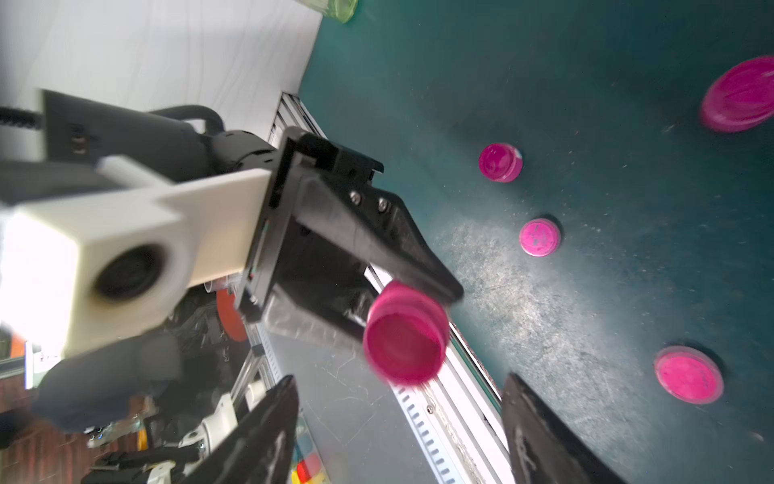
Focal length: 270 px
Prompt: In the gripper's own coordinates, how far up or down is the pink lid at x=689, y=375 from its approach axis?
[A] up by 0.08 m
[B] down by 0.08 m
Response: [B]

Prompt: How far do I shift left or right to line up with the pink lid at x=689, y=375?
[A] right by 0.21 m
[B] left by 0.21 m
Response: [A]

